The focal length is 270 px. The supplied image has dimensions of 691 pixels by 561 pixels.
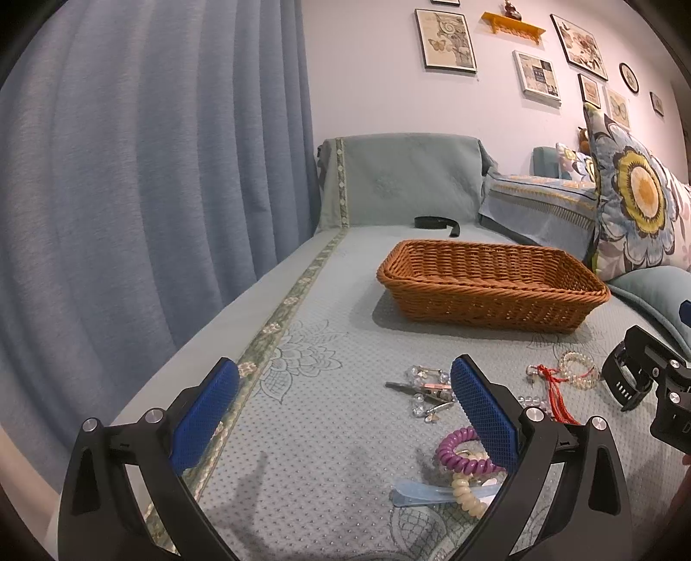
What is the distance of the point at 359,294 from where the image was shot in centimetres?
40.6

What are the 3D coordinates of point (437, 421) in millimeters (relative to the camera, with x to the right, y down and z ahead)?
(69, 103, 174)

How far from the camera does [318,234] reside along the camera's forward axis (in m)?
1.16

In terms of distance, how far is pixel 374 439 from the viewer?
0.547 ft

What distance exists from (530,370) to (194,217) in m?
0.57

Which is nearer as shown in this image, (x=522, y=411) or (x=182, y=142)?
(x=522, y=411)

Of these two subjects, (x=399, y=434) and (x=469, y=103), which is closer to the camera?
(x=399, y=434)

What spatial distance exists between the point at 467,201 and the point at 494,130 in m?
0.53

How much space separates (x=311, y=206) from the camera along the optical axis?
4.107ft

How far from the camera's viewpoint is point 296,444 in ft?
0.55

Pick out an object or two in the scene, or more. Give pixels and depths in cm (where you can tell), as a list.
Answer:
- pale teal quilted sofa cover [311,432]: 17.8 cm
- cream spiral hair tie [467,494]
- light blue flat hair clip [428,496]: 11.7 cm
- crystal clips [426,389]: 19.6 cm
- purple spiral hair tie [460,451]

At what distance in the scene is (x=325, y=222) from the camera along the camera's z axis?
1.19 metres

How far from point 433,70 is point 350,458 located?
163.4cm

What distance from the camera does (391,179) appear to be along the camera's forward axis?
3.721 feet

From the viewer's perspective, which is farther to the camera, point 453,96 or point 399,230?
point 453,96

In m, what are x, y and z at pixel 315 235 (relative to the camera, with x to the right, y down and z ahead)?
(-0.131, -0.211, 1.110)

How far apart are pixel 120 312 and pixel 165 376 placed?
14.4 centimetres

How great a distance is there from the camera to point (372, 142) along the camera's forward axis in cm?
112.5
